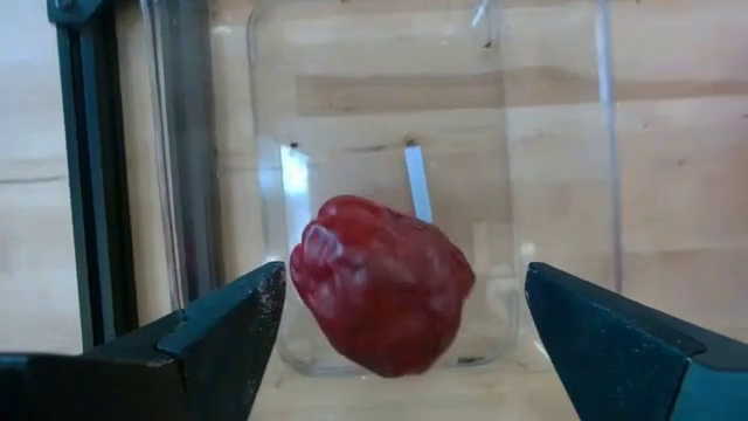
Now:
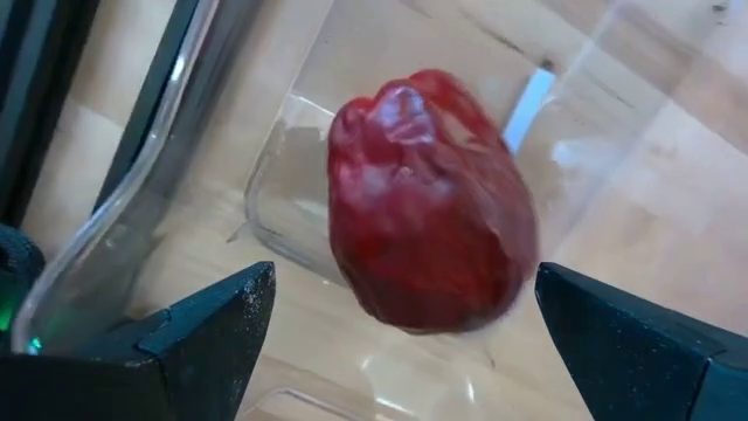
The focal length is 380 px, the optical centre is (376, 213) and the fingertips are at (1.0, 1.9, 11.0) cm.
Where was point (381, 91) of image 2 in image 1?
[304, 236]
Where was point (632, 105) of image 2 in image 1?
[487, 127]
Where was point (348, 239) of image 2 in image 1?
[339, 338]
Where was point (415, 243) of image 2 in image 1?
[370, 318]
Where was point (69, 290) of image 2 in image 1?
out of view
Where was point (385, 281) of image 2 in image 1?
[367, 350]
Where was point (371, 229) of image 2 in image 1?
[344, 325]
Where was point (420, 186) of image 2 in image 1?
[350, 281]
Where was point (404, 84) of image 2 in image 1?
[313, 223]
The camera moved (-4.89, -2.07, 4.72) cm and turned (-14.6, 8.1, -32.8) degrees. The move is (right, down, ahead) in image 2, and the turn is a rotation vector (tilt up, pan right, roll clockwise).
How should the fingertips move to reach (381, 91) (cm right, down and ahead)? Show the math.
In image 1: (304, 236)
Lens distortion: small
Without the rotation = (304, 236) rotated by (14.6, -8.1, 32.8) degrees = (273, 80)
Shift in x = 273 - 381 = -108 px
Pixels from centre = 273 - 376 = -103 px
Depth = (focal length * move right - pixels from centre * move ahead) / shift = (380 * (-4.89) - (-103) * 4.72) / (-108) = (-1858.2 - (-486.16)) / (-108) = -1372.04 / (-108) = 12.7 cm
Right of the camera = (x - centre x) * depth / focal length = (381 - 376) * 12.7 / 380 = 0.2 cm
Down from the camera = (y - centre y) * depth / focal length = (91 - 213) * 12.7 / 380 = -4.1 cm
From the fingertips = (right, down, depth) - fingertips = (0.2, -4.1, 12.7) - (1.0, 1.9, 11.0) = (-0.8, -6.0, 1.7) cm
Is that point where the fingertips would close? no
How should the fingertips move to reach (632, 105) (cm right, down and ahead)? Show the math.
In image 1: (487, 127)
Lens distortion: small
Without the rotation = (487, 127) rotated by (14.6, -8.1, 32.8) degrees = (496, 92)
Shift in x = 496 - 632 = -136 px
Pixels from centre = 496 - 376 = 120 px
Depth = (focal length * move right - pixels from centre * move ahead) / shift = (380 * (-4.89) - 120 * 4.72) / (-136) = (-1858.2 - 566.4) / (-136) = -2424.6 / (-136) = 17.8 cm
Right of the camera: about 12.2 cm
Down from the camera: about -5.1 cm
From the fingertips = (right, down, depth) - fingertips = (12.2, -5.1, 17.8) - (1.0, 1.9, 11.0) = (11.2, -7.0, 6.8) cm
Is that point where the fingertips would close? no
